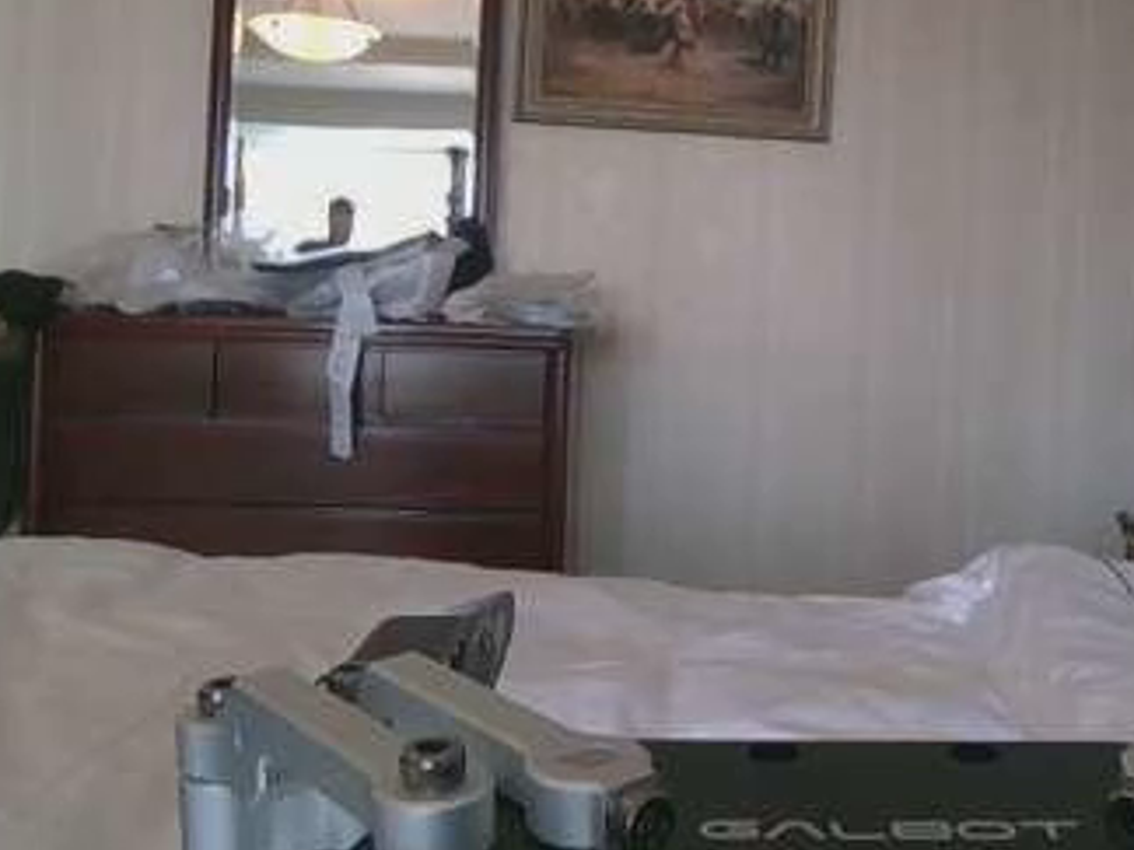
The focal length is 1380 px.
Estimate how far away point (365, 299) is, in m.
2.99
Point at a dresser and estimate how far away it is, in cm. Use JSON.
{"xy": [180, 428], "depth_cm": 297.3}
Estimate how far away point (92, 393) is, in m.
2.96
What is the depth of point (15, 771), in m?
0.84
